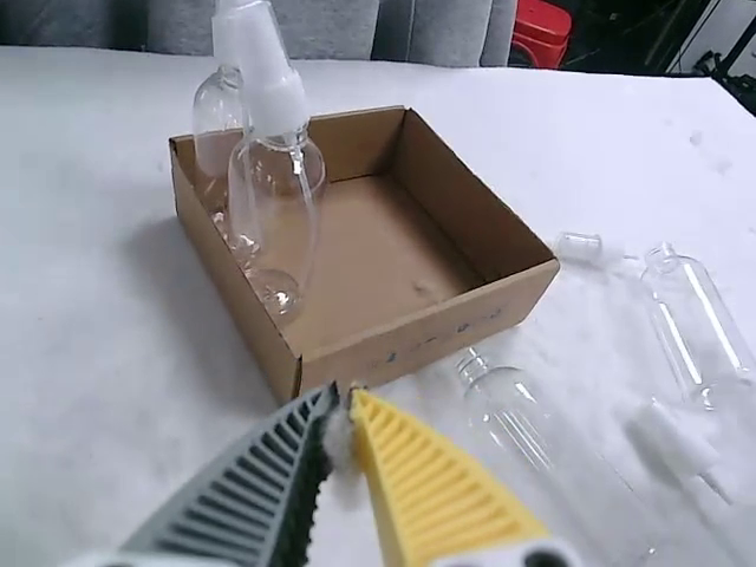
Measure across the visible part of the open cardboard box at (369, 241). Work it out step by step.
Physical size: about 16.9 cm
Opposite edges: (312, 119), (426, 364)
Size in the image = sqrt((426 - 312)^2 + (364 - 119)^2) = 270 px
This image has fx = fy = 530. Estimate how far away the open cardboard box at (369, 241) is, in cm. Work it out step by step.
Distance = focal length * physical size / size in the image = 530 * 16.9 / 270 = 33.2 cm
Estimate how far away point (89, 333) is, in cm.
27.3
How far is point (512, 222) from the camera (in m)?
0.314
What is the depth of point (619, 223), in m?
0.425
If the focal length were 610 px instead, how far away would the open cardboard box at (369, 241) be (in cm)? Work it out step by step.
Distance = focal length * physical size / size in the image = 610 * 16.9 / 270 = 38.2 cm
